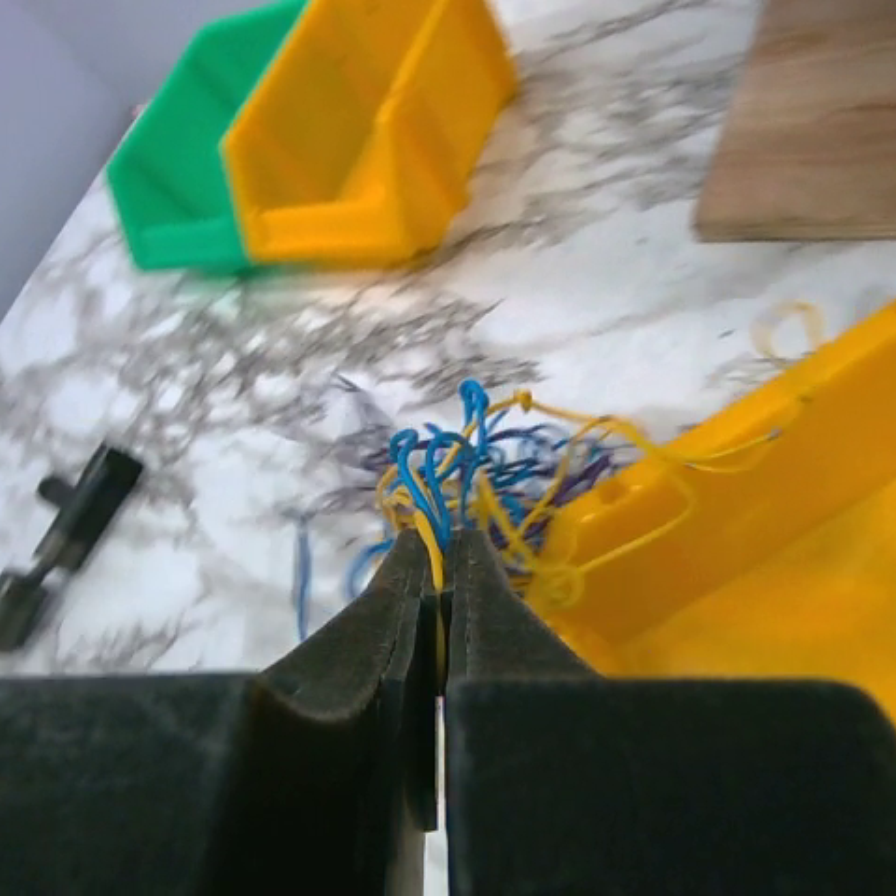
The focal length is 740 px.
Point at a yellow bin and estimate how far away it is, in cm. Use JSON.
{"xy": [353, 144], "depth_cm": 47.9}
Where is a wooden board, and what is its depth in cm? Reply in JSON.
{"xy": [889, 116], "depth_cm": 29.5}
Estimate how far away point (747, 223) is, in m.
0.306
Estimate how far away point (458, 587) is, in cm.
11.0
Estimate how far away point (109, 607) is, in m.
0.389
